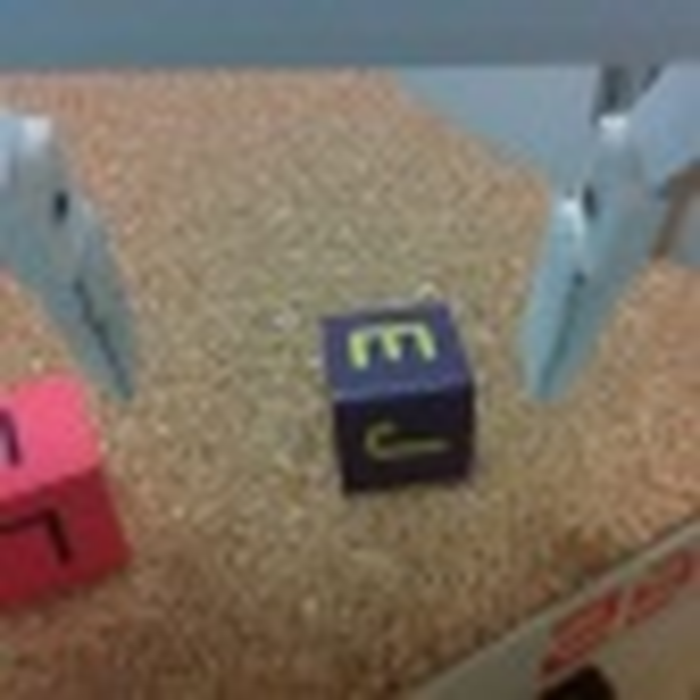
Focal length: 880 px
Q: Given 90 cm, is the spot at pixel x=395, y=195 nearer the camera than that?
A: Yes
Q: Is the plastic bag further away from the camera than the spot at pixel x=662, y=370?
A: No plastic bag visible
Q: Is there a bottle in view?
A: No
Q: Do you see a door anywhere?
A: No
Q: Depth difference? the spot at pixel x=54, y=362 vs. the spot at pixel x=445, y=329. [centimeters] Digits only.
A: 5.5
